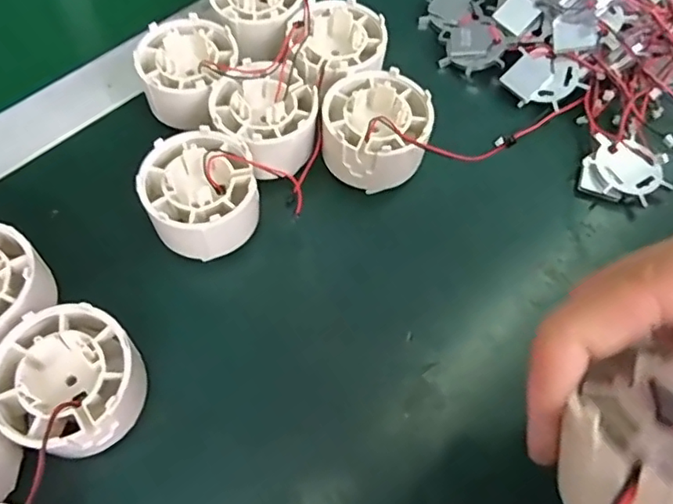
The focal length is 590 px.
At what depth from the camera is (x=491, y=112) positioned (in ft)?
1.101

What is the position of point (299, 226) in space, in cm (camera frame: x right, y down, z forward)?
(-2.0, -1.4, 30.9)

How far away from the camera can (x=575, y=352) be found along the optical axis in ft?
0.480

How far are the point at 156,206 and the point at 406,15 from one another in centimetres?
21.3

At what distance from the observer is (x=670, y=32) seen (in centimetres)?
32.8

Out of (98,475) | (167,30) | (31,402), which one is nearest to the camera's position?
(31,402)

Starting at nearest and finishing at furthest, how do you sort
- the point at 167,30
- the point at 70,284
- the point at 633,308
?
the point at 633,308 < the point at 70,284 < the point at 167,30

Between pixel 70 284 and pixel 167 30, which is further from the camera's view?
pixel 167 30

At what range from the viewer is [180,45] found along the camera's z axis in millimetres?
296

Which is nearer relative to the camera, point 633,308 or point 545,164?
point 633,308

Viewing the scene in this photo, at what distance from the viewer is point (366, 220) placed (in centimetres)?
31.9

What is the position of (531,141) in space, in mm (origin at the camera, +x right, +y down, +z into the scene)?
(106, -62, 327)

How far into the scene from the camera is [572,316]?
0.148 m

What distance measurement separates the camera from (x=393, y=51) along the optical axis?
1.170ft

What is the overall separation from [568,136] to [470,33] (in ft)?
0.266

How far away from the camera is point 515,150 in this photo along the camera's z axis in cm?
32.3

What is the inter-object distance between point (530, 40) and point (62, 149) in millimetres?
267

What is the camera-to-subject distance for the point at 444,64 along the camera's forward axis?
0.343m

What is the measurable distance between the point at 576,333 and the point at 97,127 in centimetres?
26.4

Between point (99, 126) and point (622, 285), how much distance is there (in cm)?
26.9

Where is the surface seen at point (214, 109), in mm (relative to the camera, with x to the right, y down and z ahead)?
(-59, -69, 274)

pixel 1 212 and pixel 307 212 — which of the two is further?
pixel 307 212

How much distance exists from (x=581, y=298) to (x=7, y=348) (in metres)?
0.196
